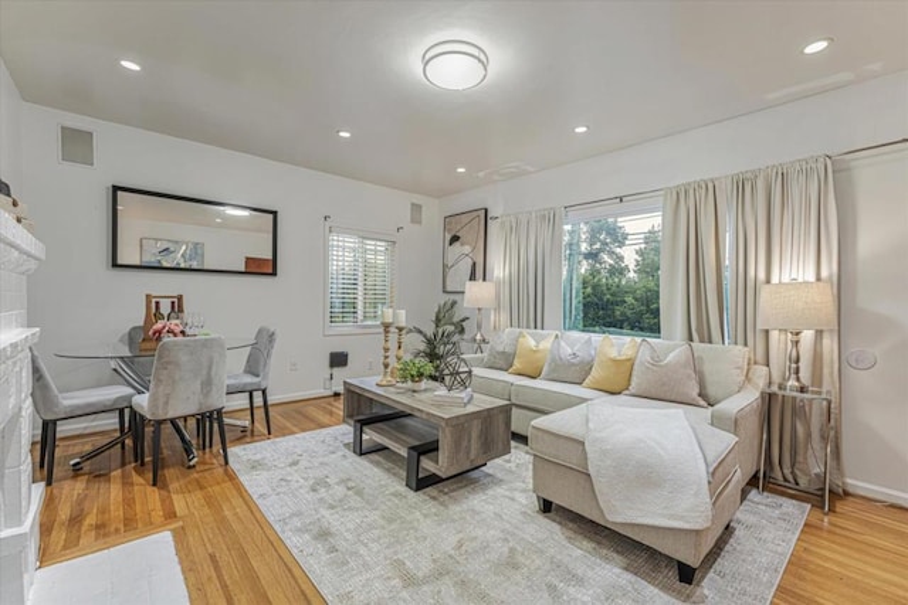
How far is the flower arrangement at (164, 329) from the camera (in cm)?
296.9
